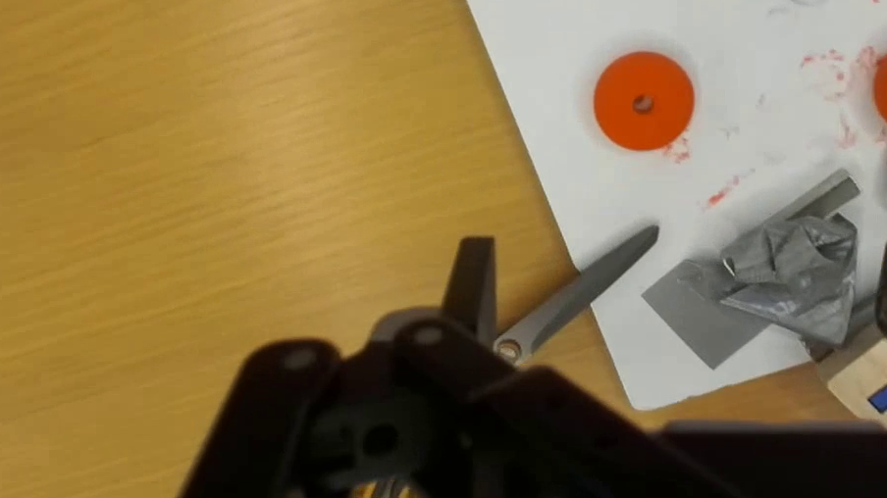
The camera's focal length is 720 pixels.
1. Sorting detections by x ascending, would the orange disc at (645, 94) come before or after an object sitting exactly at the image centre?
after
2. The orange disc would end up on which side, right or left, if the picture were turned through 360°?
right
